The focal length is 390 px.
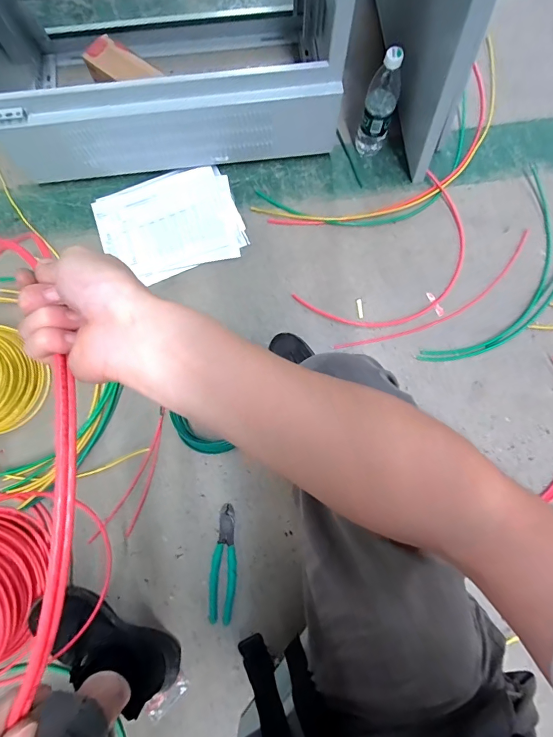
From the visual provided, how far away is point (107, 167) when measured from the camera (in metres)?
0.86

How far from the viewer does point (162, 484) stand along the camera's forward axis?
768mm

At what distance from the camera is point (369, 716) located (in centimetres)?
38.2

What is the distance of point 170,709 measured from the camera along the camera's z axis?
0.68m

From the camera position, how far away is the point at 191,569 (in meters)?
0.73

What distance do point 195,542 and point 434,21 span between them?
102.5 cm

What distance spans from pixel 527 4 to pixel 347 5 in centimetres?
68.8

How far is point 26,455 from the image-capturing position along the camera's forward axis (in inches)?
31.91

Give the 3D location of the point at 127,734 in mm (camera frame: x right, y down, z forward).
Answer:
(-255, 628, 664)

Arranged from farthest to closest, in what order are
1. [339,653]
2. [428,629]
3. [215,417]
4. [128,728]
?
[128,728]
[339,653]
[428,629]
[215,417]

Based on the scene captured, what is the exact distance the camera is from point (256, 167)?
3.016 ft

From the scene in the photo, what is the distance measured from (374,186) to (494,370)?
0.49 m

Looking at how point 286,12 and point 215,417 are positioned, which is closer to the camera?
point 215,417

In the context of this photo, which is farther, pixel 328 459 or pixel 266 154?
pixel 266 154

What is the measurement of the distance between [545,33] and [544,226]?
1.728ft

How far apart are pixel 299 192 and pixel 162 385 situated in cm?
80.3

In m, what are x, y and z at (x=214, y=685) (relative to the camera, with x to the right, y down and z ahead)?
(-0.110, 0.561, 0.684)

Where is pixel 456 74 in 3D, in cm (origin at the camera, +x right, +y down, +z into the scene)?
(29.8, -48.7, 64.0)

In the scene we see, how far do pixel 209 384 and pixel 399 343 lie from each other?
26.26 inches

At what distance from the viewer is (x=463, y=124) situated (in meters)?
0.92

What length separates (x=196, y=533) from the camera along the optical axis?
2.452 feet

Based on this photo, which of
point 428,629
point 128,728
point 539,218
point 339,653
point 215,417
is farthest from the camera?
point 539,218
